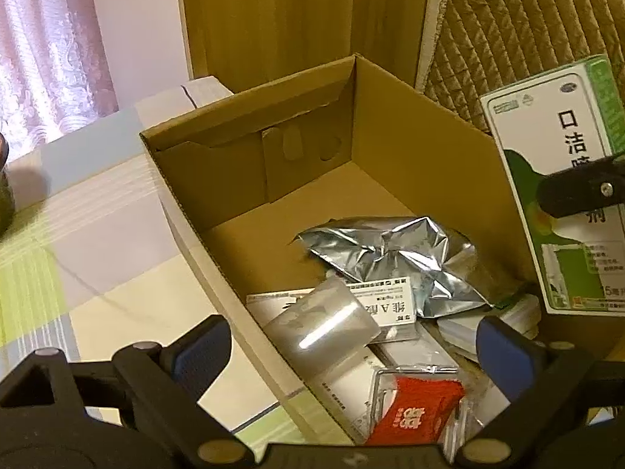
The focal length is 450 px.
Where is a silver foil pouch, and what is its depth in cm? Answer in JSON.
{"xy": [453, 279], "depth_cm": 31.0}
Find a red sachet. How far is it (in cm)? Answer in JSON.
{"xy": [423, 404], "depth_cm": 23.2}
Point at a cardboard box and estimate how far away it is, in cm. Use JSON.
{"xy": [339, 139], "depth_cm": 45.9}
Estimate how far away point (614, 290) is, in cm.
17.9
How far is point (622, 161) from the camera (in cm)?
14.2
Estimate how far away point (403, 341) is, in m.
0.326
